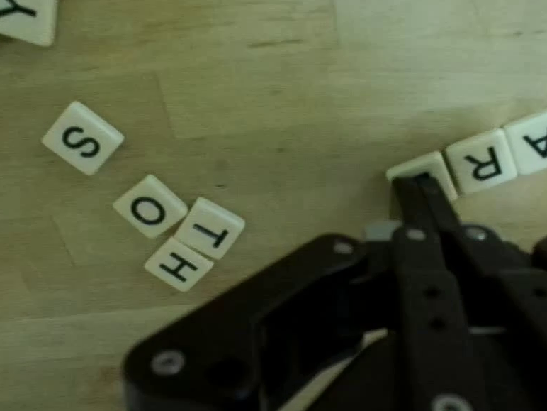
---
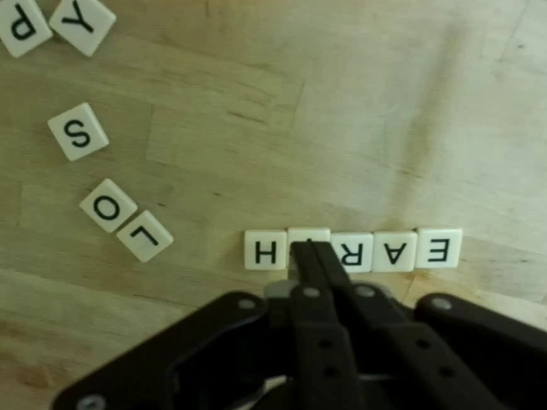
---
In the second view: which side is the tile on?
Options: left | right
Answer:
left
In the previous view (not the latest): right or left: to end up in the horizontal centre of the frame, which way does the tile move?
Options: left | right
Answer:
right
